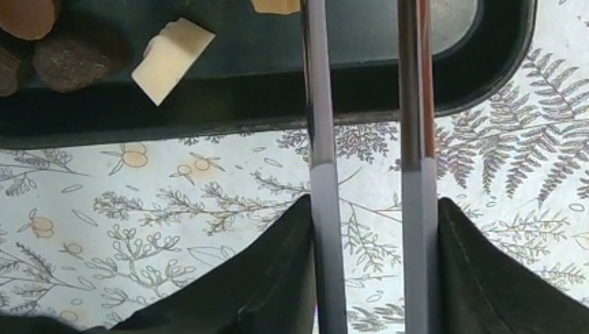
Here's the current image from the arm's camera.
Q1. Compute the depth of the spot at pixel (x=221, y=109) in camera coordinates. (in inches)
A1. 9.7

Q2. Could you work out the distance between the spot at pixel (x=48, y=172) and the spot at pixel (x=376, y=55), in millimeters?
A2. 163

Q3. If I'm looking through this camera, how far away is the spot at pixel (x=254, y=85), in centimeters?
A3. 25.0

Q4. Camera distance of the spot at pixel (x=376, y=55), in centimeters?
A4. 24.3

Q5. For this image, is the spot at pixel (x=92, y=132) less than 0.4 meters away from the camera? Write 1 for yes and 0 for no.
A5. 1

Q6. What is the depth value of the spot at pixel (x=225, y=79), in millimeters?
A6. 253

